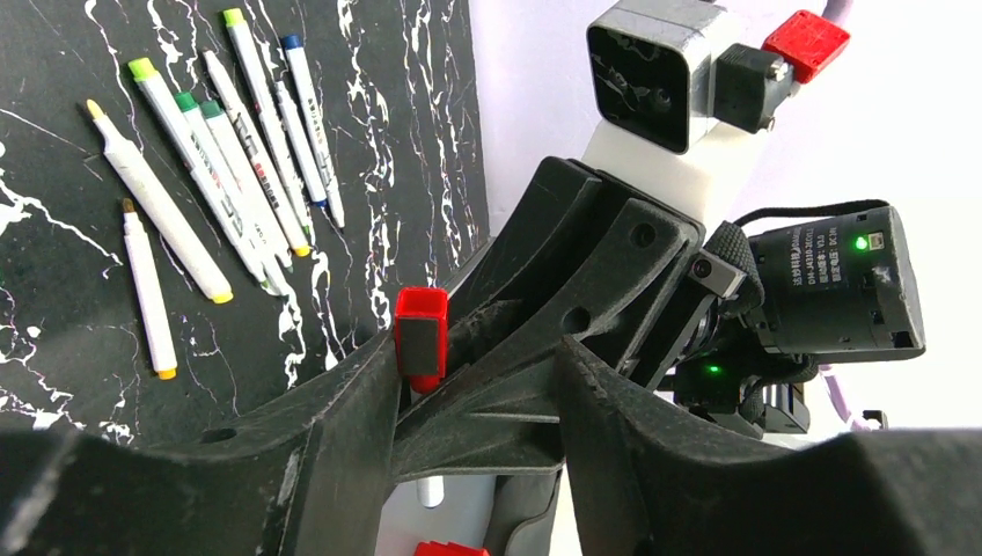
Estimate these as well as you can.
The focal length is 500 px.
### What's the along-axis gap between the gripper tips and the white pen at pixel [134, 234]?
Approximately 3.1 in.

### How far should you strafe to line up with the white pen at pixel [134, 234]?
6.2 in to the left.

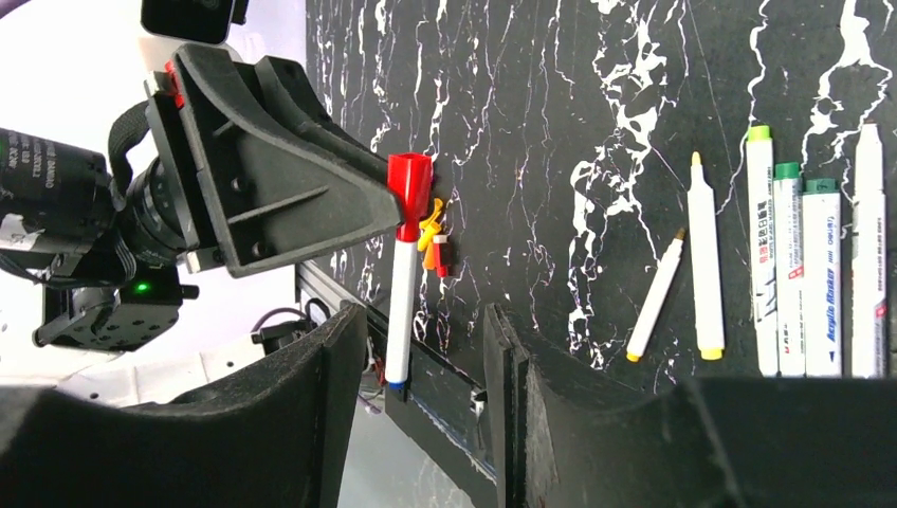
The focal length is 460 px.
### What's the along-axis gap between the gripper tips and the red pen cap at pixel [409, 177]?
Approximately 1.9 in.

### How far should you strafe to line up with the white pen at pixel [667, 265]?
5.4 in to the right.

